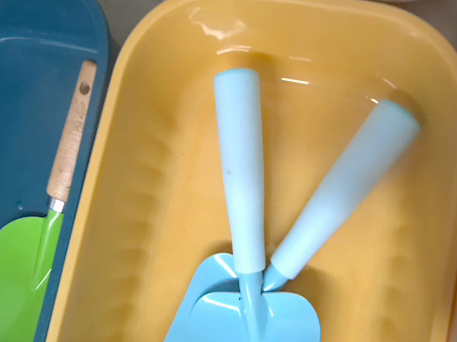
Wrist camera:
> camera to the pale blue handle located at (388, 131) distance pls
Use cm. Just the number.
19.0
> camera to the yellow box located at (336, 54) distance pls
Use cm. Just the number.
20.5
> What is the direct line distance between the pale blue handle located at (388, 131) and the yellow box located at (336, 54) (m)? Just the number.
0.049
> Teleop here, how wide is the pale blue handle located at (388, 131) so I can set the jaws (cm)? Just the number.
2.2
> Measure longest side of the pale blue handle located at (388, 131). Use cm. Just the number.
11.3
